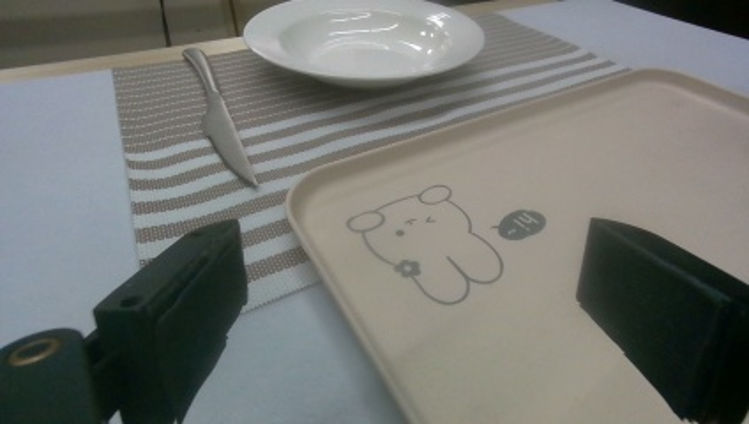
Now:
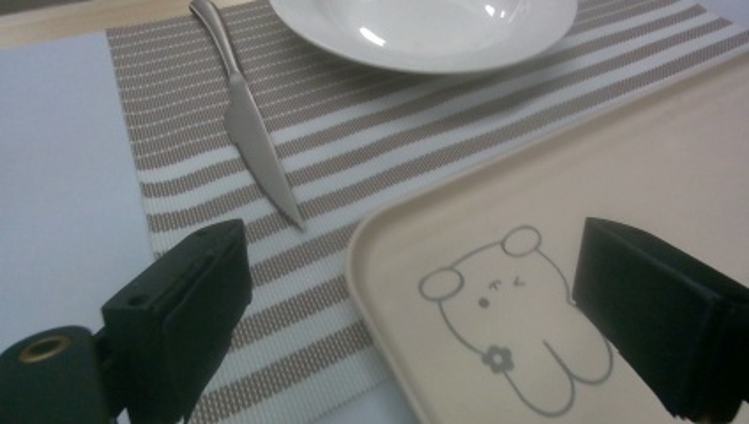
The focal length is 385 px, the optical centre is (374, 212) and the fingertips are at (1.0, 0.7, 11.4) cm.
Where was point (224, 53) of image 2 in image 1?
[206, 81]
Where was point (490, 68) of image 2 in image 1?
[422, 75]
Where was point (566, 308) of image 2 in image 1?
[467, 236]
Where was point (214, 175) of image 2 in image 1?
[188, 157]
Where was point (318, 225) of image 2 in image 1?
[270, 186]
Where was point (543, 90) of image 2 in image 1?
[463, 104]
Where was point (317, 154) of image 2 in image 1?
[275, 144]
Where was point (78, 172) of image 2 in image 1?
[75, 156]
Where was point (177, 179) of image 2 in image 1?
[158, 159]
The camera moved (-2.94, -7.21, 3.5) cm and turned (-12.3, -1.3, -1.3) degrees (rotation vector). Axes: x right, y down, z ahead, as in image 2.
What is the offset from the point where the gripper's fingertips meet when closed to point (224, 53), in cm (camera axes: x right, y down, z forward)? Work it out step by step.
In image 1: (206, 81)
Lens distortion: small
With the camera's turn undone = (206, 81) rotated by (12.3, 1.3, 1.3) degrees = (203, -22)
Shift in y = -22 - 53 = -75 px
Pixels from centre = -22 - 212 = -234 px
Depth = (focal length * move down - pixels from centre * move ahead) / shift = (385 * (-7.21) - (-234) * 3.5) / (-75) = (-2775.85 - (-819)) / (-75) = -1956.85 / (-75) = 26.1 cm
Right of the camera ≈ -10.3 cm
Down from the camera ≈ -10.9 cm
Offset = (right, down, depth) - fingertips = (-10.3, -10.9, 26.1) - (1.0, 0.7, 11.4) = (-11.3, -11.6, 14.7) cm
Between the fingers? no
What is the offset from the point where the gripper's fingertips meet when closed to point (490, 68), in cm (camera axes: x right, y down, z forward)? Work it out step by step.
In image 1: (422, 75)
Lens distortion: small
With the camera's turn undone = (422, 75) rotated by (12.3, 1.3, 1.3) degrees = (441, -27)
Shift in y = -27 - 68 = -95 px
Pixels from centre = -27 - 212 = -239 px
Depth = (focal length * move down - pixels from centre * move ahead) / shift = (385 * (-7.21) - (-239) * 3.5) / (-95) = (-2775.85 - (-836.5)) / (-95) = -1939.35 / (-95) = 20.4 cm
Right of the camera = (x - centre x) * depth / focal length = (490 - 374) * 20.4 / 385 = 6.1 cm
Down from the camera = (y - centre y) * depth / focal length = (68 - 212) * 20.4 / 385 = -7.6 cm
Offset = (right, down, depth) - fingertips = (6.1, -7.6, 20.4) - (1.0, 0.7, 11.4) = (5.1, -8.3, 9.0) cm
Between the fingers? no
